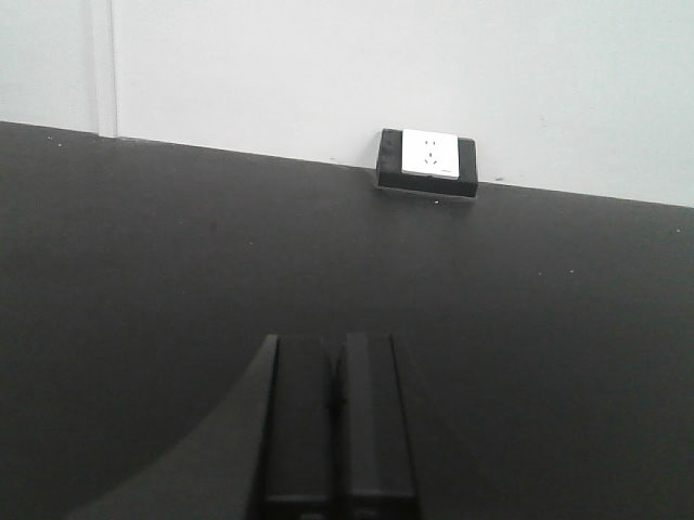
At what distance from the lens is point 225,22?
2.601 ft

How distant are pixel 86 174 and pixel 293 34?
353mm

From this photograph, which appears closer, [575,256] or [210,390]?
[210,390]

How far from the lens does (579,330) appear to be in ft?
1.600

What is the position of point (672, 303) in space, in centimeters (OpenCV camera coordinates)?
(35.2, 7.1, 55.7)

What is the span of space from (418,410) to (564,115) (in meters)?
0.838

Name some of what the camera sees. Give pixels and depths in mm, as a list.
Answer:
- black counter (164, 272): 494 mm

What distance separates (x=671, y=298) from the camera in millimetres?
568

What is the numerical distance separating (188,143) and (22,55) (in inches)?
10.73

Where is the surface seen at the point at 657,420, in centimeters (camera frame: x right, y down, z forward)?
(23.2, 13.2, 38.4)

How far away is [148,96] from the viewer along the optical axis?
84.4cm

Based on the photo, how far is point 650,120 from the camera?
2.704ft

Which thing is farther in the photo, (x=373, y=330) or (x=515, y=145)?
(x=515, y=145)

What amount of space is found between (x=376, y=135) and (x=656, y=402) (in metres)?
0.559

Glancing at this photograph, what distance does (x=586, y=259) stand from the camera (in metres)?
0.639

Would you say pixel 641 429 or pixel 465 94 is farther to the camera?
pixel 465 94

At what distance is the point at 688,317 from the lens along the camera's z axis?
533 millimetres

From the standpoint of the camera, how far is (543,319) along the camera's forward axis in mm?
499
